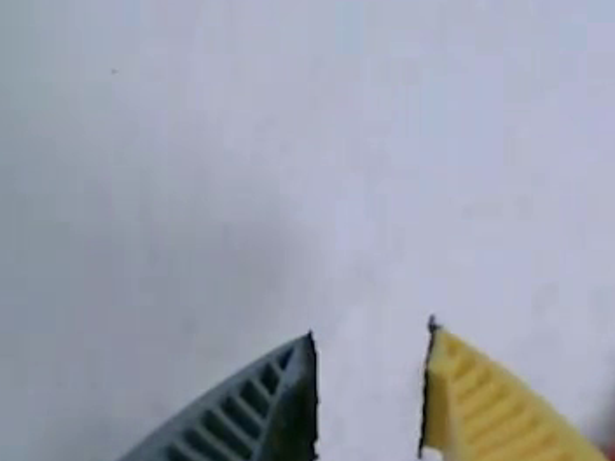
The distance from the camera to the point at (53,203) comes out to 17.8 centimetres.
From the point at (27,337) to the point at (53,203) it is 2.9 centimetres.
The distance between the lens and the point at (495,61) is 18.0 centimetres.
distance from the point at (495,61) to the point at (518,75) is roughly 0.6 centimetres
The point at (27,337) has a depth from the camera of 17.1 centimetres.
The estimated depth of the point at (486,229) from the camera is 17.1 centimetres.
distance from the point at (362,297) to the point at (486,229) is roughly 3.1 centimetres
Measured from the camera, the point at (418,451) is 16.1 centimetres away.
